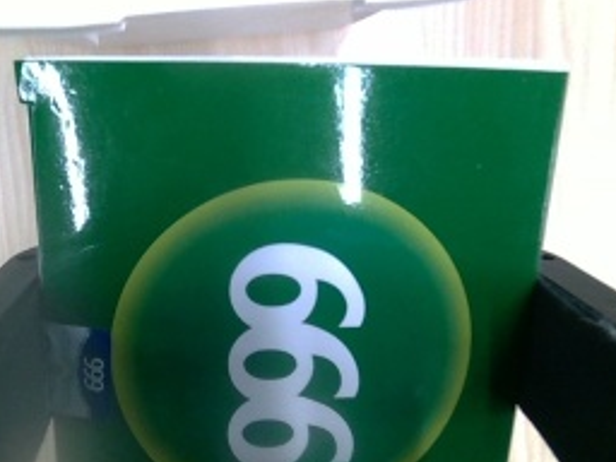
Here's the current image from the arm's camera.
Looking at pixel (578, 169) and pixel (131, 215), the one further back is pixel (578, 169).
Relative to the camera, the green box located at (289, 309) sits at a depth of 7.6 cm.
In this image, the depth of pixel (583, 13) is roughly 31.3 cm.
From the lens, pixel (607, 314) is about 7.5 cm away.
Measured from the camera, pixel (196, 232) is 7.3 cm away.
